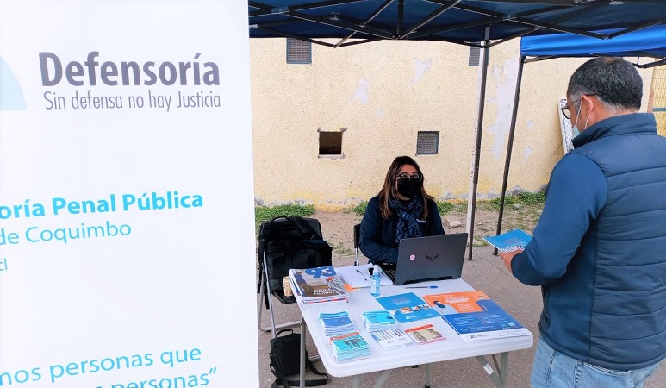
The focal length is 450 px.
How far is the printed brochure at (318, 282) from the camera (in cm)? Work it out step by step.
Endpoints: (292, 287), (344, 283)
Physical size ≈ 29.4 cm
Size in the image = sqrt((344 - 292)^2 + (287 - 283)^2) = 52 px
Distance = focal length * physical size / size in the image = 450 * 29.4 / 52 = 254.4 cm
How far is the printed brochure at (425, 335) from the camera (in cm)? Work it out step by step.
Endpoints: (405, 331), (445, 338)
Physical size ≈ 18.5 cm
Size in the image = sqrt((445 - 405)^2 + (338 - 331)^2) = 41 px
Distance = focal length * physical size / size in the image = 450 * 18.5 / 41 = 203.0 cm
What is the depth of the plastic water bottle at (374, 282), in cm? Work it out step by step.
Endpoints: (376, 264), (374, 296)
Physical size ≈ 17.6 cm
Size in the image = sqrt((376 - 374)^2 + (296 - 264)^2) = 32 px
Distance = focal length * physical size / size in the image = 450 * 17.6 / 32 = 247.5 cm
